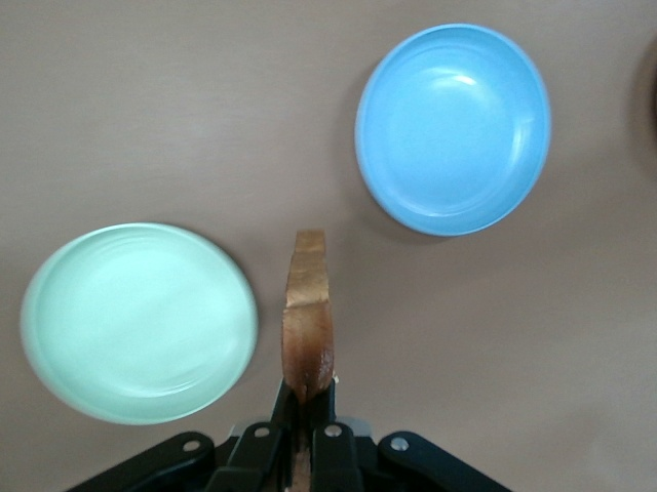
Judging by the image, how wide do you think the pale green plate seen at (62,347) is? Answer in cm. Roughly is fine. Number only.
21
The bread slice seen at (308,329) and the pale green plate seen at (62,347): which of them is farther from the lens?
pale green plate
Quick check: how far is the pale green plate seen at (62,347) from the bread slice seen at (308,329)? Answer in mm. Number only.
349
